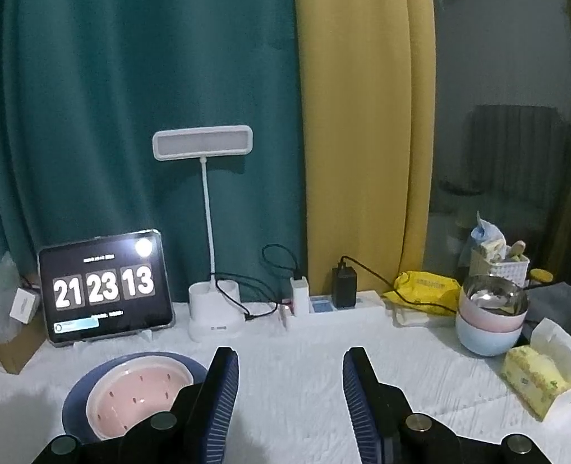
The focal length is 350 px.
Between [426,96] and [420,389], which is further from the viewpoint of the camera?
[426,96]

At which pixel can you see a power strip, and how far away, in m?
[328, 303], 0.625 m

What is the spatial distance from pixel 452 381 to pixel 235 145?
48.1 cm

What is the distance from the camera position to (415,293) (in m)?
0.575

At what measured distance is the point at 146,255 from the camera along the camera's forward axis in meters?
0.589

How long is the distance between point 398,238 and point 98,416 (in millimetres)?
555

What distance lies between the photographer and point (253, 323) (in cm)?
61.0

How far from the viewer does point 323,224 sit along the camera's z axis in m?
0.606

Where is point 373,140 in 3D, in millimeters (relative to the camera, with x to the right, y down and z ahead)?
(143, -152, 542)

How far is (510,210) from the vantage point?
1131mm

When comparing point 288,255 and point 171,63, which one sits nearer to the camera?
point 171,63

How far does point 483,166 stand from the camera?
1043 millimetres

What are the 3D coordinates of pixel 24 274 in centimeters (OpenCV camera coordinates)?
(-57.6, 7.7, 59.9)

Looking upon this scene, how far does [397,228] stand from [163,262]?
1.414ft

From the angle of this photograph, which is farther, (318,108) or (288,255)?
(288,255)

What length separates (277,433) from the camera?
1.192 ft

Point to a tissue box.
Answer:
[544,381]

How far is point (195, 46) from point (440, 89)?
0.766 meters

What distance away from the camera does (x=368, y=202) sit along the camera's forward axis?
0.589 meters
